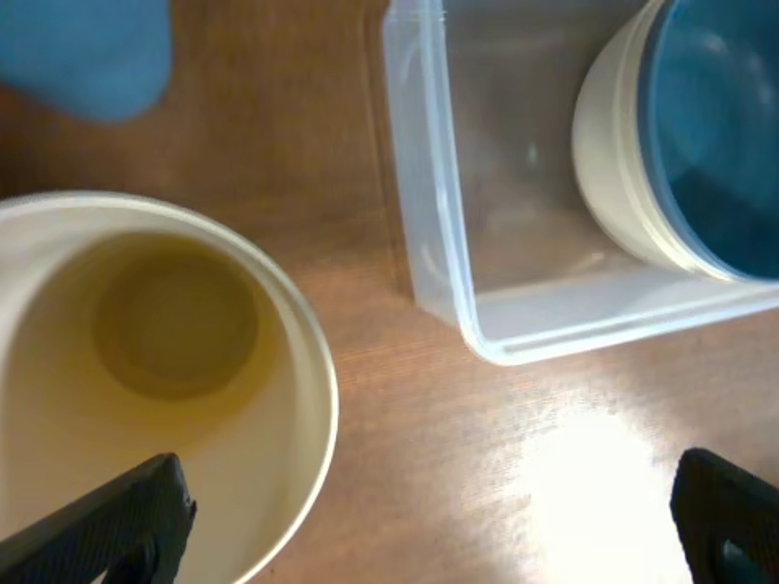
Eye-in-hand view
Query: Pick whichever of the container at (451,244) and the cream cup at (129,373) is closer to the fingertips.
Result: The container
